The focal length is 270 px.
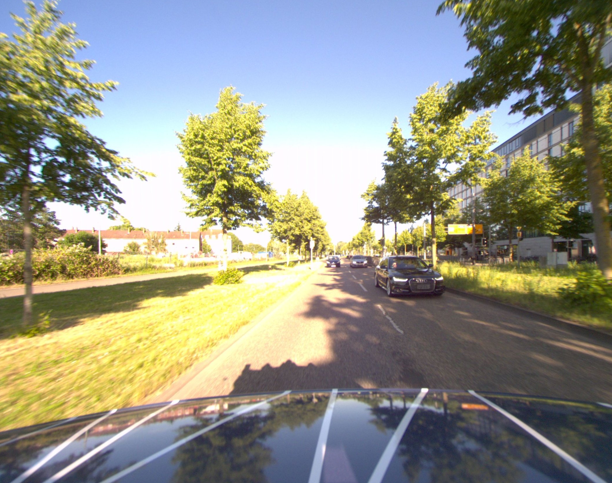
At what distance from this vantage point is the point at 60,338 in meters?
6.48

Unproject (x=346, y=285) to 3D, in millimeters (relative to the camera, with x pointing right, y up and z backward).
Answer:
(2173, -2320, -13562)

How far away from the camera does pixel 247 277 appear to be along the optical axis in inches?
839

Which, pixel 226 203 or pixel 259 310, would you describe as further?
pixel 226 203

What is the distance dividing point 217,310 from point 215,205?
801 centimetres

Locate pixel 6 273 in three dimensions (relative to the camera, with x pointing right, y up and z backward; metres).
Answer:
(-14.73, -1.65, -14.99)

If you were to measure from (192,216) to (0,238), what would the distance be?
77.4 metres

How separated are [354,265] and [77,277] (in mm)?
23739

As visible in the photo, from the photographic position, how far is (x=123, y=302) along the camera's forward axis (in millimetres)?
10714

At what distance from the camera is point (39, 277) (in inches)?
668

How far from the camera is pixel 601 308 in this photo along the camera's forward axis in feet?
14.6

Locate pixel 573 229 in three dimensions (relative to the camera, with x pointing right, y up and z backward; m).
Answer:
(35.09, 1.62, -30.97)

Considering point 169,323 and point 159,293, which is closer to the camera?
point 169,323

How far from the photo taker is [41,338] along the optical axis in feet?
20.2

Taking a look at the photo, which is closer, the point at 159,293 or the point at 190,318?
the point at 190,318

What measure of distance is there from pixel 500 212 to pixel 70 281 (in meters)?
33.5

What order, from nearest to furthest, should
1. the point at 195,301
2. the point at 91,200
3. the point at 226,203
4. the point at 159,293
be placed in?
1. the point at 91,200
2. the point at 195,301
3. the point at 159,293
4. the point at 226,203

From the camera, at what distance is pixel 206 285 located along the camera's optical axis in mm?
15910

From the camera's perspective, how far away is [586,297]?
4677 millimetres

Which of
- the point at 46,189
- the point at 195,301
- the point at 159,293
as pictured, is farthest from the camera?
the point at 159,293

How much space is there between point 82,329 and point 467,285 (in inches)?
464

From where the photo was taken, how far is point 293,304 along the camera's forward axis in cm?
913

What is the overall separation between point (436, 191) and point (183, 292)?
47.7 ft
